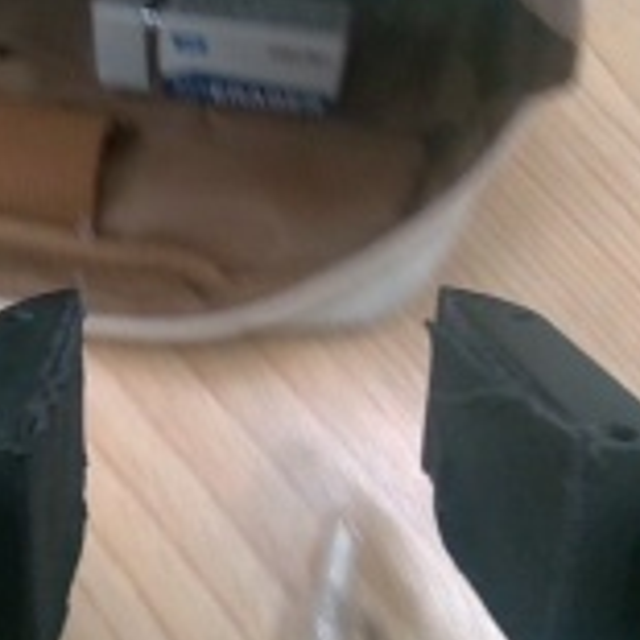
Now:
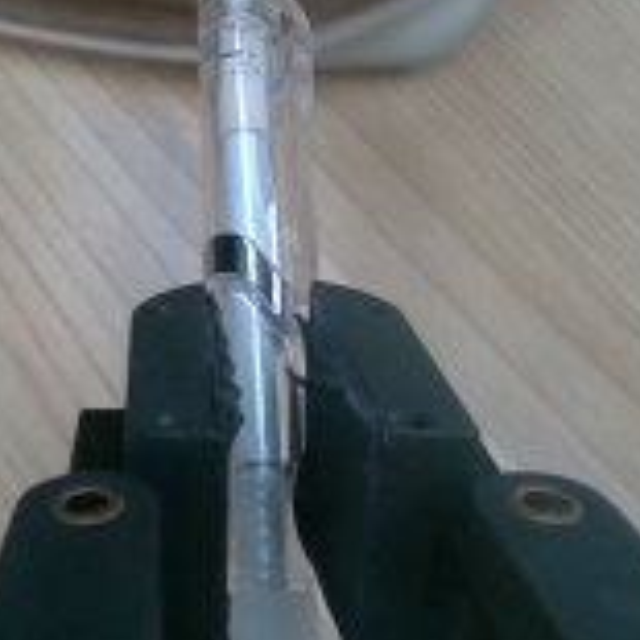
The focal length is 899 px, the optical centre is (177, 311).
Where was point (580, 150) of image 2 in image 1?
hidden
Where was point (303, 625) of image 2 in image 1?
out of view
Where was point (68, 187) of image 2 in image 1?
out of view
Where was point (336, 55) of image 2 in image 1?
[284, 323]
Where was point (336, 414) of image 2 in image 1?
on the gripper
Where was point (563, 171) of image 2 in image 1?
hidden
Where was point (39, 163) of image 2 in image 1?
out of view
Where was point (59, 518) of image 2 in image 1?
on the gripper
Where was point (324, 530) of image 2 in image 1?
on the gripper
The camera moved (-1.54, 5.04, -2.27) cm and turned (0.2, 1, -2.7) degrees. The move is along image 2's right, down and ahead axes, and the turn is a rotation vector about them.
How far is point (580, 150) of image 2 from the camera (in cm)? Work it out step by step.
Same point in image 1: hidden, so can't triangulate
Depth ≈ 16.3 cm
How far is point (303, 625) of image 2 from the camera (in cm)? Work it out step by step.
Same point in image 1: out of view, so can't triangulate
Depth ≈ 8.7 cm
